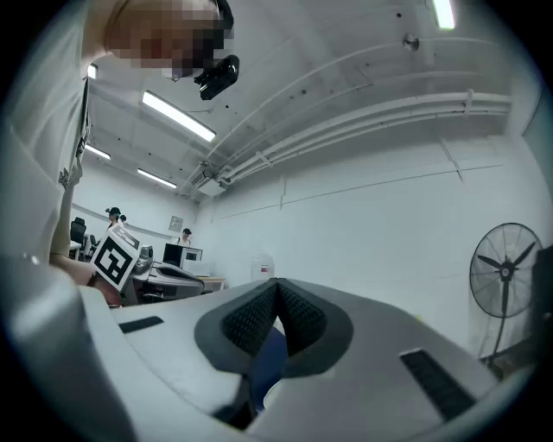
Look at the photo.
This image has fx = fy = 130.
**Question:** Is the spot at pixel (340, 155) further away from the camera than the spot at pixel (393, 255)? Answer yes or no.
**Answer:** Yes

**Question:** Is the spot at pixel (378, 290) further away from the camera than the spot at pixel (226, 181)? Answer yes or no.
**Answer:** No

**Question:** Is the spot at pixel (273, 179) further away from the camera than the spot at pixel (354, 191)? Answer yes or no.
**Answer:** Yes

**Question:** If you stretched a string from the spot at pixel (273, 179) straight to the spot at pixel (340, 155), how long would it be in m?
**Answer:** 1.39 meters

